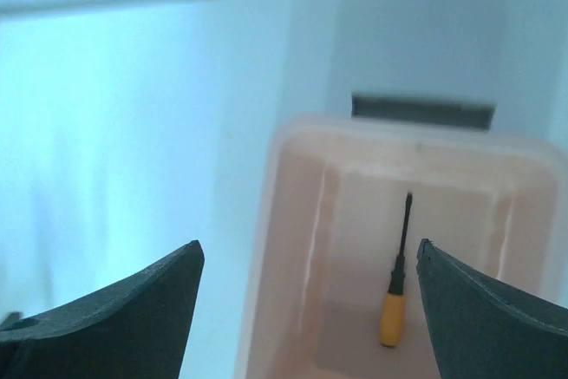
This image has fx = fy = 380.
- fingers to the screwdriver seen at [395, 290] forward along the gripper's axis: 3.9 inches
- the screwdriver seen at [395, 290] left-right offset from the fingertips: 3.5 inches right
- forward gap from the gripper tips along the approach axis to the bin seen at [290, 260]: 4.0 inches
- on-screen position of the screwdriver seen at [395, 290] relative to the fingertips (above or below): below
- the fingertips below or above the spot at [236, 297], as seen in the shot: above
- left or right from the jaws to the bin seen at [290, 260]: left
